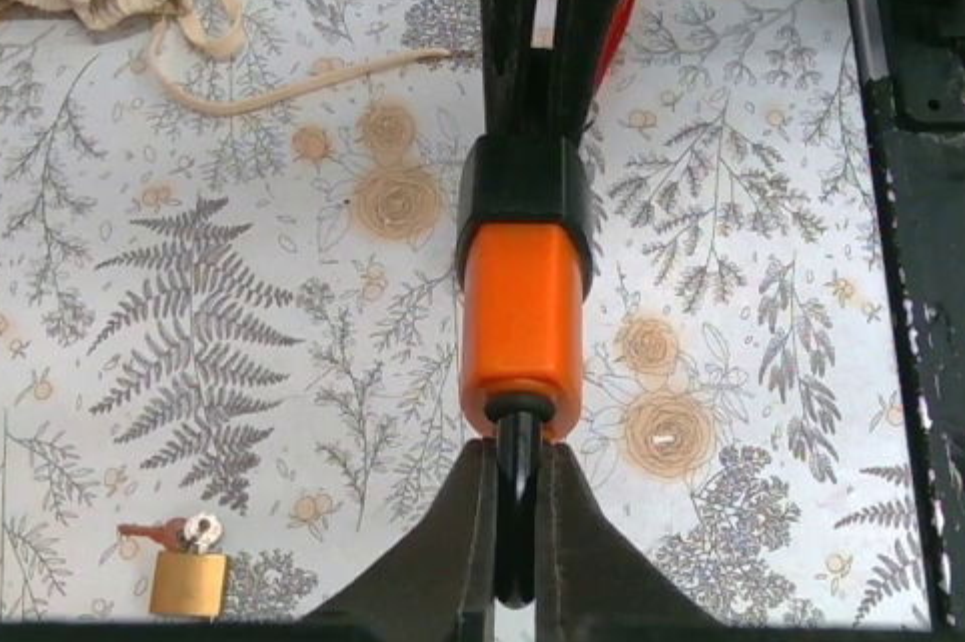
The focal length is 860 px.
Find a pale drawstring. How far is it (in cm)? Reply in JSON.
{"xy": [221, 49], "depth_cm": 44.7}
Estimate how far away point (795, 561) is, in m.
0.372
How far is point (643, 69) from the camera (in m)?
0.445
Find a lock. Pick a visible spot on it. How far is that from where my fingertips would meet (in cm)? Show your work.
Where the fingertips would meet: pixel (522, 457), depth ≈ 14.9 cm
Lock: pixel (191, 571), depth ≈ 36.2 cm
Ahead = object depth − fingertip depth = 36.2 − 14.9 = 21.3 cm
Right of the fingertips ≈ -14.3 cm
Down from the fingertips ≈ 7.5 cm
Distance = √(ahead² + right² + down²) = √(21.3² + (-14.3)² + 7.5²) = 26.7 cm
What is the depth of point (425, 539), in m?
0.099
